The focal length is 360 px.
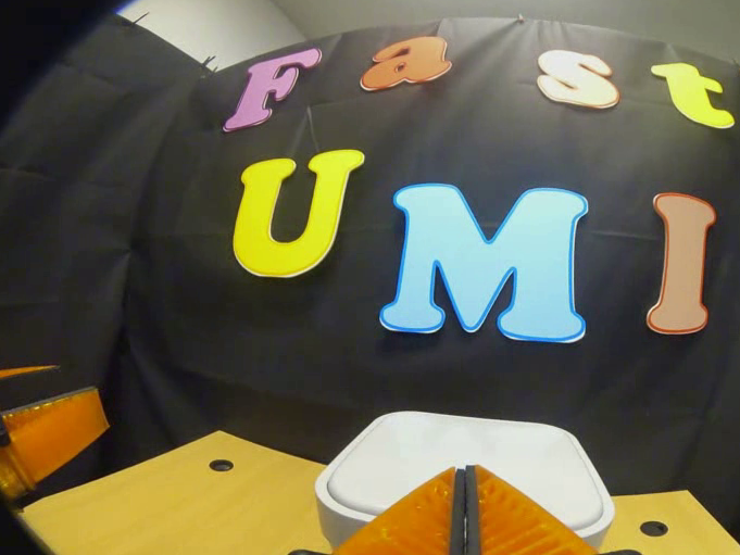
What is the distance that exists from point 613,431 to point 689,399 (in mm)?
177

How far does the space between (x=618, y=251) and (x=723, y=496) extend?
2.350 ft

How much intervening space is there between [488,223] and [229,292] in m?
0.567

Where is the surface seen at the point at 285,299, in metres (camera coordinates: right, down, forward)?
(-0.174, 0.045, 0.688)

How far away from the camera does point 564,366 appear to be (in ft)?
1.596

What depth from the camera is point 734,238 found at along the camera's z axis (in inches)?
14.82

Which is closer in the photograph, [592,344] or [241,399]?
[592,344]

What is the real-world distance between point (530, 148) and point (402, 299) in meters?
0.390

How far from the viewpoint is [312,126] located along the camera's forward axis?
0.730 m

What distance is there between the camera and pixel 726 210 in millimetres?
384

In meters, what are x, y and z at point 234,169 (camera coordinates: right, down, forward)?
(-0.353, -0.305, 0.782)

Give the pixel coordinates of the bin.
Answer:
(374,496)

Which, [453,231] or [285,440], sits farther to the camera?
[285,440]

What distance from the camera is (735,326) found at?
1.206 ft

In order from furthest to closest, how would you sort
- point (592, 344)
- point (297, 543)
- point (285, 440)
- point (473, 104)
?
point (285, 440)
point (473, 104)
point (592, 344)
point (297, 543)

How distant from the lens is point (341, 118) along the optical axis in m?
0.706

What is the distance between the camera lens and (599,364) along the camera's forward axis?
468mm

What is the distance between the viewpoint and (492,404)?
52.9 cm
